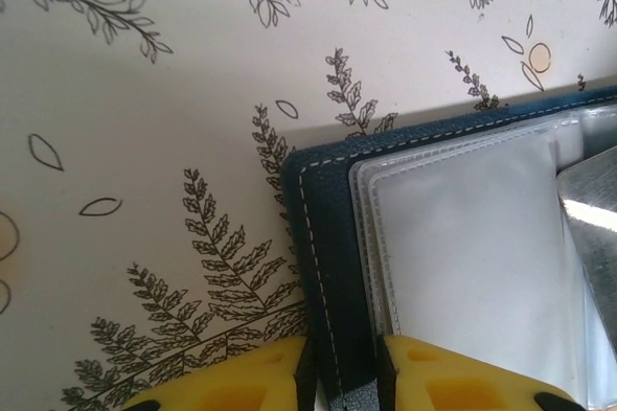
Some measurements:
<question>Fingertips: closer than 2 centimetres to the blue card holder near (314, 234)? Answer yes or no.</question>
<answer>no</answer>
